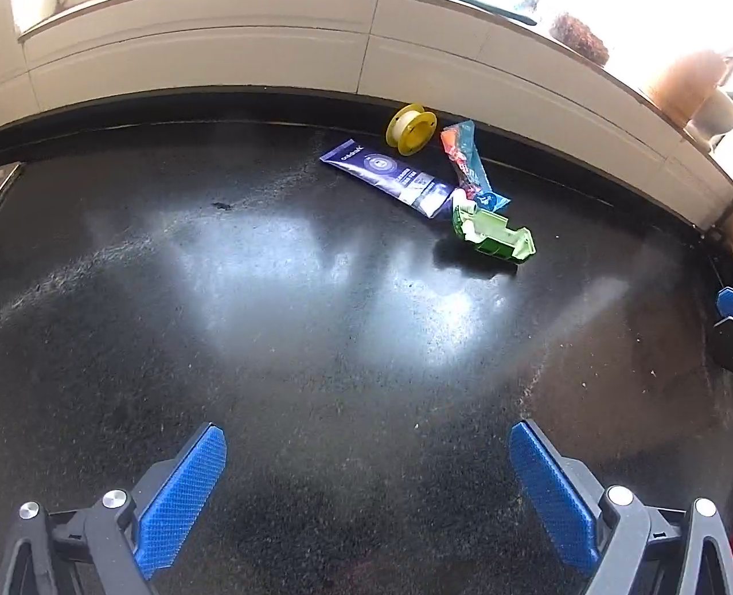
Does pixel (183, 350) or pixel (415, 79) sit farther from the camera?
Answer: Pixel (415, 79).
Please tell me whether pixel (160, 146) or pixel (150, 549) is farther from the camera.
Answer: Pixel (160, 146).
How far does pixel (584, 407) sit from pixel (384, 42)?
Answer: About 388 mm.
